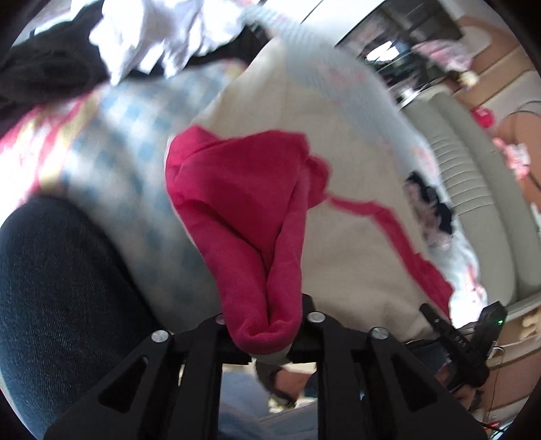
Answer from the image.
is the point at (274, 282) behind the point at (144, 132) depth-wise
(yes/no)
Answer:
No
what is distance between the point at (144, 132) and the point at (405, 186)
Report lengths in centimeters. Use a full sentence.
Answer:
Taking depth into account, the point at (144, 132) and the point at (405, 186) are 55.7 centimeters apart.
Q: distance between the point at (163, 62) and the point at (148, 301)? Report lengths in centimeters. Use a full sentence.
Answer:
The straight-line distance between the point at (163, 62) and the point at (148, 301) is 24.5 centimeters.
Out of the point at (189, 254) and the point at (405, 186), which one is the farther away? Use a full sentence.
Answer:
Between the point at (405, 186) and the point at (189, 254), the one that lies farther from the camera is the point at (405, 186).
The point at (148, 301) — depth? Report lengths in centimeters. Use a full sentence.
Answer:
From the viewpoint of this photo, the point at (148, 301) is 11.7 centimeters away.
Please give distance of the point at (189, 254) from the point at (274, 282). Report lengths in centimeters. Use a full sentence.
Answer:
The actual distance between the point at (189, 254) and the point at (274, 282) is close to 7.9 centimeters.
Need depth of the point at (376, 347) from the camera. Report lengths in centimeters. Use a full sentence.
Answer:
The distance from the camera to the point at (376, 347) is 5.5 centimeters.
